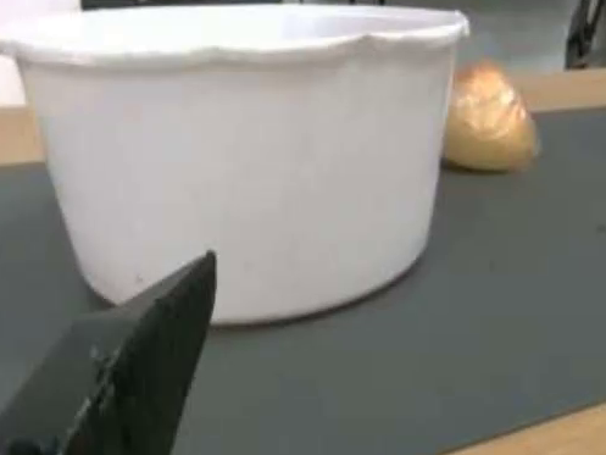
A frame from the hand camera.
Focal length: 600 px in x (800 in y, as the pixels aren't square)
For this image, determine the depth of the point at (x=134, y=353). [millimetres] Maybe 100 millimetres.
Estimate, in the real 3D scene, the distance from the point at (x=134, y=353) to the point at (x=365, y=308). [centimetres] Best guess: 19.3 centimetres.
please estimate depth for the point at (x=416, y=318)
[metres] Looks like 0.272 metres.
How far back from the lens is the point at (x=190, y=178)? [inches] 9.6 inches or so.
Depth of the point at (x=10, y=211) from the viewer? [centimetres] Close to 42.2 centimetres.
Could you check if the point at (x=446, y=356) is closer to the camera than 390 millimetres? Yes
